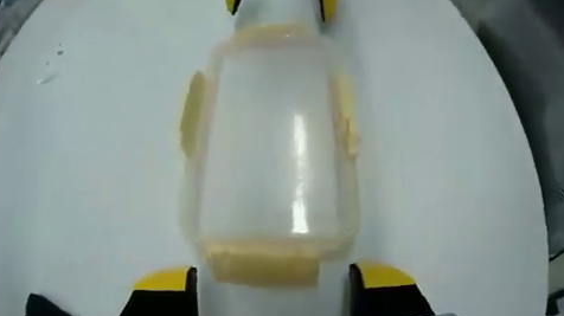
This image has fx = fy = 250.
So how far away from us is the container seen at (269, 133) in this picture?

About 17 centimeters.

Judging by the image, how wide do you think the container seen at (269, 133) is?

About 12 centimeters.

